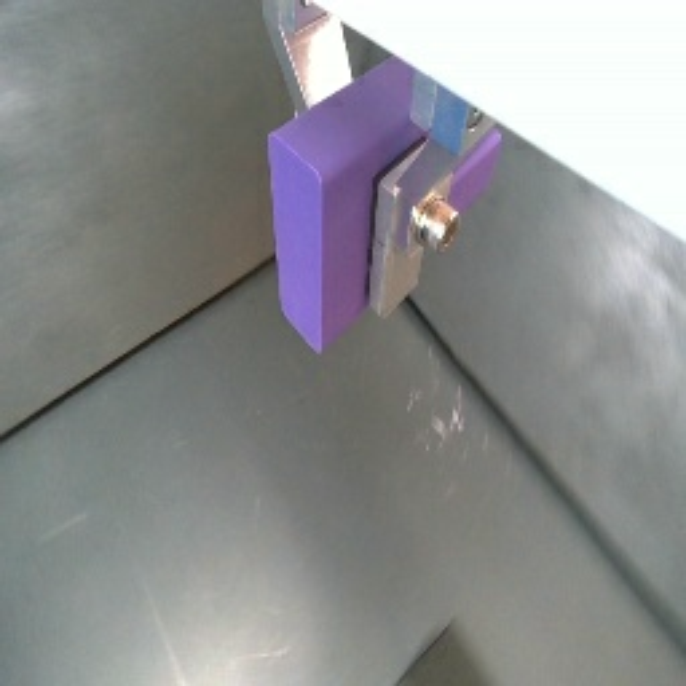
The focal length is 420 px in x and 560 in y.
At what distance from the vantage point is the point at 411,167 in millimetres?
117

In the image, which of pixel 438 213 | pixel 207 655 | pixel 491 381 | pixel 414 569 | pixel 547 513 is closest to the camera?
pixel 438 213

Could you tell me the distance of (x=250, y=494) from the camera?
0.933 ft

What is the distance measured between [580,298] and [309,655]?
249 mm

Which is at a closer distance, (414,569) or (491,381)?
(414,569)

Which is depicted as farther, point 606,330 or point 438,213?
point 606,330

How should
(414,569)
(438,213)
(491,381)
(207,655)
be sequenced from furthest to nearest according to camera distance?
(491,381), (414,569), (207,655), (438,213)

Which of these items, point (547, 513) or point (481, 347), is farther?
point (481, 347)

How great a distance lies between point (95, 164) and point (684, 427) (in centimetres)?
40.9

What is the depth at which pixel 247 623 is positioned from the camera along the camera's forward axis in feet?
0.822

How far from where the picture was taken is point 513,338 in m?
0.310

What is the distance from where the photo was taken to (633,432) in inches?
10.61

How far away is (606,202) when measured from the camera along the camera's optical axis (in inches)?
11.16

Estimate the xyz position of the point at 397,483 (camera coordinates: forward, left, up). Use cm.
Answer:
(29.3, -4.4, -7.2)

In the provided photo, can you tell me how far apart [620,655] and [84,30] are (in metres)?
0.459

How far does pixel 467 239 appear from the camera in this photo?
1.086 feet

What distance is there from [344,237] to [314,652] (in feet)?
0.665

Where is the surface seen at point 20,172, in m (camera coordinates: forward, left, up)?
(0.272, 0.206, 0.085)

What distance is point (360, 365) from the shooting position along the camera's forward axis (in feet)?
1.095

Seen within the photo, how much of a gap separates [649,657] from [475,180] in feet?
0.829

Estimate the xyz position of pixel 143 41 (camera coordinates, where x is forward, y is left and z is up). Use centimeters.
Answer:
(29.8, 13.8, 16.4)

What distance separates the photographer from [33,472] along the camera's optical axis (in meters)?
0.282

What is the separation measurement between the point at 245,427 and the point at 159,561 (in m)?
0.085
